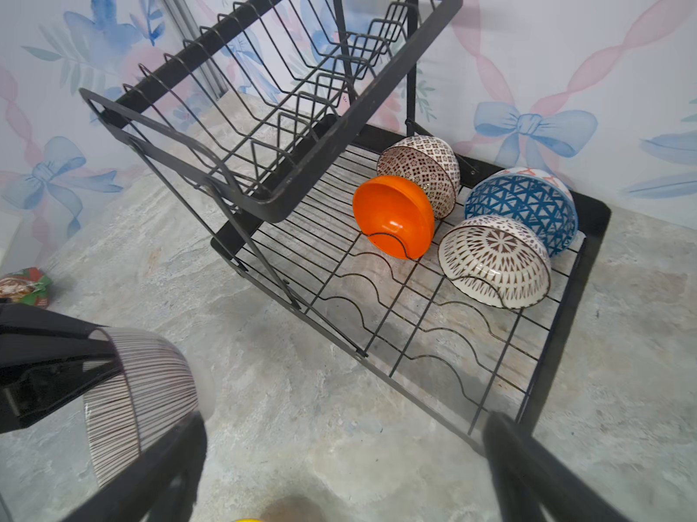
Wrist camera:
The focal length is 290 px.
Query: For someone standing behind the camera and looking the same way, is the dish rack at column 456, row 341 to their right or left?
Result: Right
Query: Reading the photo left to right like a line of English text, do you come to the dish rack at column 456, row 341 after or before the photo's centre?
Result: After
